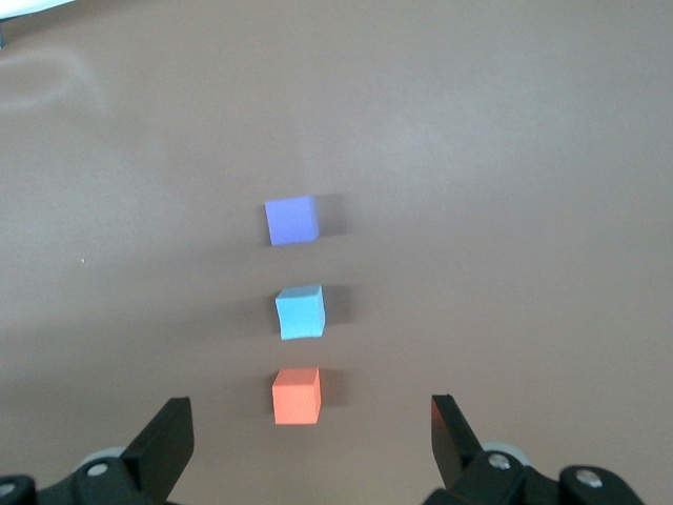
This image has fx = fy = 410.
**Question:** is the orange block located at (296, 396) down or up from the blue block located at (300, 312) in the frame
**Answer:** Down

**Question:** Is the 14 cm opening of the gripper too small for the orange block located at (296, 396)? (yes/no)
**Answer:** No

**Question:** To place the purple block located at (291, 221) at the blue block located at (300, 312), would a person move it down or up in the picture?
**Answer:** Down

